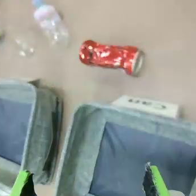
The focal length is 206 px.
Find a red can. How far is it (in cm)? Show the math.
Pixel: (111, 55)
Edge pixels: (79, 48), (142, 63)
Span in pixels = √((142 - 79)² + (63 - 48)²) = 65 px
Actual span ≈ 12.7 cm
Depth = focal length × actual span / span in pixels = 206 × 12.7 / 65 = 40.2 cm
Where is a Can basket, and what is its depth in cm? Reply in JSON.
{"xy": [71, 162], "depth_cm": 41.2}
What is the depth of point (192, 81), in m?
0.34
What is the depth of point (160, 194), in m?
0.11
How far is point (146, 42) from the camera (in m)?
0.38
